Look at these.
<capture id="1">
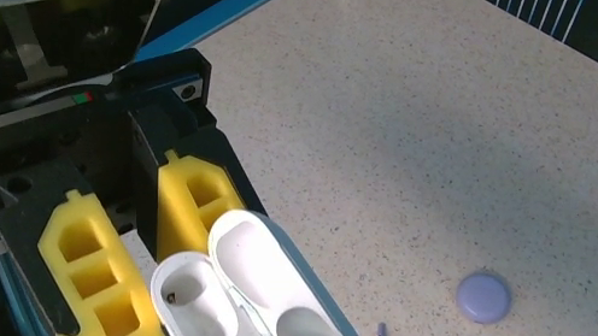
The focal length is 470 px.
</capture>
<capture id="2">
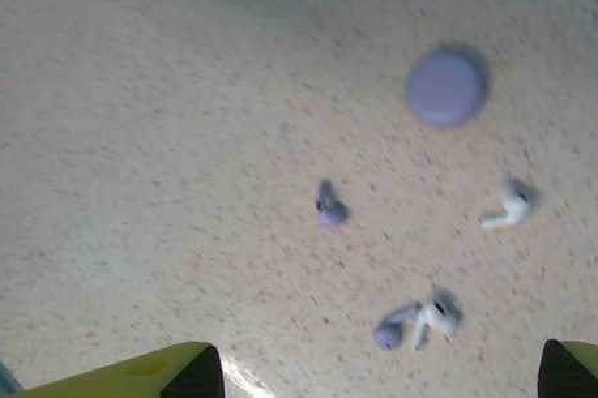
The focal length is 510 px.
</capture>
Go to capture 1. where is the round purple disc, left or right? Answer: right
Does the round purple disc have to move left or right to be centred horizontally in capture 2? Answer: left
